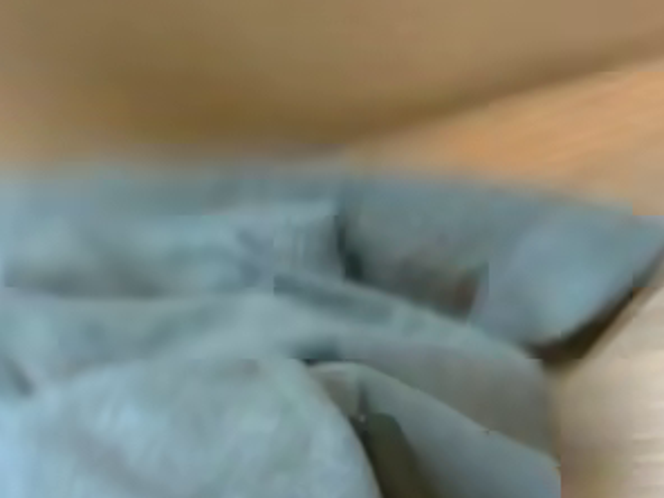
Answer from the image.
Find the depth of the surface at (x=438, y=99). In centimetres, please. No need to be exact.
46 centimetres
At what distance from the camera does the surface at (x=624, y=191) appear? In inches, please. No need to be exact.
15 inches
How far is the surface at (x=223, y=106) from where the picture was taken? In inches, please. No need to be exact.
18 inches
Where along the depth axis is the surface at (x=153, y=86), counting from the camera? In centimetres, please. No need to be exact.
45 centimetres
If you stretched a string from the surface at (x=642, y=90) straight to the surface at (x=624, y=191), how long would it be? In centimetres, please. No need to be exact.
6 centimetres
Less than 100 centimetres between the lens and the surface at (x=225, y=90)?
Yes
